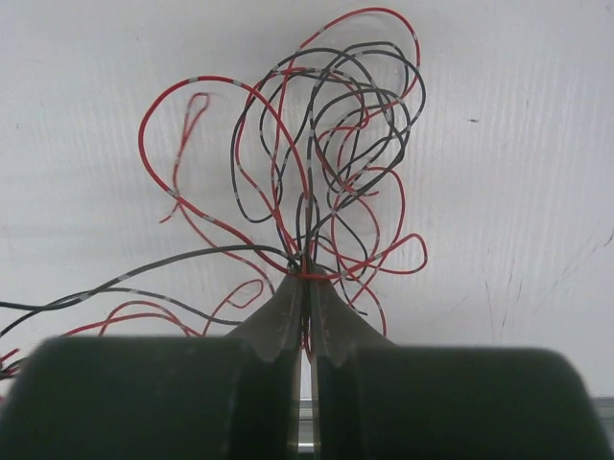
### So how far is the spot at pixel <586, 172> from the spot at pixel <442, 325>?
1) 2.2in 2) 4.7in
2) 4.7in

### Distance of the spot at pixel <553, 76> from the lens?
1) 34.8in 2) 16.3in 3) 74.3in 4) 7.7in
4) 7.7in

### Measure how much further back the spot at pixel <442, 325> is relative to the spot at pixel <567, 31>.
1) 1.1in 2) 3.8in 3) 2.0in
3) 2.0in

### Please tell me the depth of the spot at pixel <475, 337> as seen from the camera.
1) 5.5in 2) 9.5in 3) 16.3in 4) 27.9in
2) 9.5in

### Is the spot at pixel <586, 172> less than 4in away from where the picture was taken?
1) Yes 2) No
2) No

### Please report the distance between the lens and the spot at pixel <77, 207>.
1) 5.7in 2) 9.1in
2) 9.1in

### Estimate how far from the lens the spot at pixel <49, 63> is.
1) 8.3in 2) 4.8in 3) 14.4in 4) 2.8in
1) 8.3in

### Next, the distance between the spot at pixel <553, 76> and the spot at pixel <77, 207>.
1) 35.5in 2) 11.1in 3) 19.8in 4) 63.6in
2) 11.1in

